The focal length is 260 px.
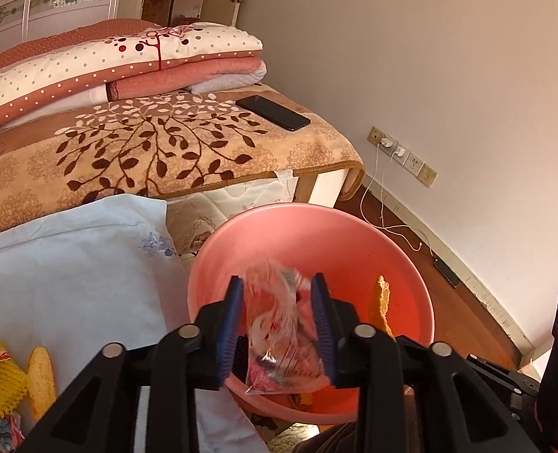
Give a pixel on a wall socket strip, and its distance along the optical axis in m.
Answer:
[401, 156], 1.149 m

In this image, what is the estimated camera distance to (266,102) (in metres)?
0.52

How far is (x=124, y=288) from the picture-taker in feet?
0.66

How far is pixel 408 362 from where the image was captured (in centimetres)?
6.9

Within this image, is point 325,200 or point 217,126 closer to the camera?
point 217,126

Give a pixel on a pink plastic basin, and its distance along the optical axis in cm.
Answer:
(318,232), 30.6 cm

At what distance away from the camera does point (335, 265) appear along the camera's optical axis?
12.79 inches

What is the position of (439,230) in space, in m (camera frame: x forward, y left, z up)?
(1.101, -0.778, -0.029)

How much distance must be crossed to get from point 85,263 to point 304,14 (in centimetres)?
186.4

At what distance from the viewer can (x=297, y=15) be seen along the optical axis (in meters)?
1.36

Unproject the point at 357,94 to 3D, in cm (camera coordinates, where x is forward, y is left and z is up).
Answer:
(125.5, -43.4, 71.9)

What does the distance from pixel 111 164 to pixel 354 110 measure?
1.33 meters

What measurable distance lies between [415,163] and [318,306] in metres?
1.23

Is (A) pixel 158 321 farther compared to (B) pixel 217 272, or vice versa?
(B) pixel 217 272

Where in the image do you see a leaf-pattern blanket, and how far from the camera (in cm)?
(140,147), 33.4 cm

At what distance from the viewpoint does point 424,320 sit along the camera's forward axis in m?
0.21

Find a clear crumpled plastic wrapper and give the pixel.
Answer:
[280, 343]

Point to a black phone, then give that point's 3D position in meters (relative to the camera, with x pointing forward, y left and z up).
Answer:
(274, 111), at (0.498, 0.010, 0.234)

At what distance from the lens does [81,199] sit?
268 mm

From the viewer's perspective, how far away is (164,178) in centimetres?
33.3

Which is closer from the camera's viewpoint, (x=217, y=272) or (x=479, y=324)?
(x=217, y=272)

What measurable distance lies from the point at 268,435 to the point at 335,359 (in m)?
0.34
